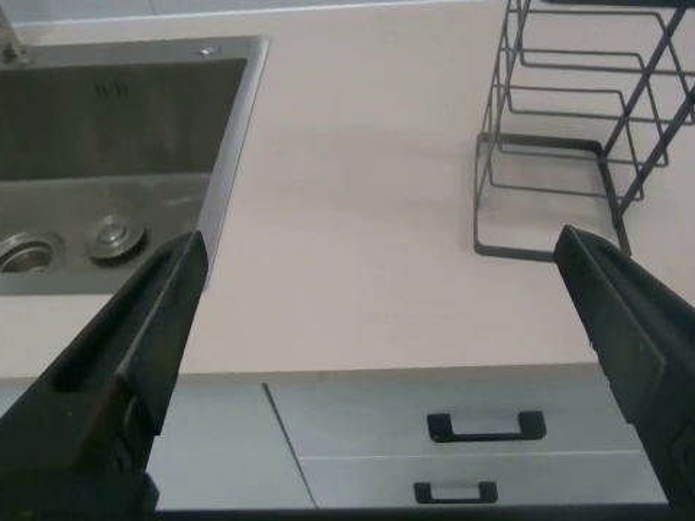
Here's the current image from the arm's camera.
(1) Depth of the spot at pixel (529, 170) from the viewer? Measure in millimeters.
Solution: 457
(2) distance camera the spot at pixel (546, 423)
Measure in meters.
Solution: 0.439
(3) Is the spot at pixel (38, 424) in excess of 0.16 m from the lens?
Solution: no
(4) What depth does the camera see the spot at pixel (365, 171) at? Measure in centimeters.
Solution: 46.1
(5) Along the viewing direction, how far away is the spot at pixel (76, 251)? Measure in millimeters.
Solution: 655
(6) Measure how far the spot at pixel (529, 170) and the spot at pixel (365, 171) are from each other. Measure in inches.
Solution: 6.3
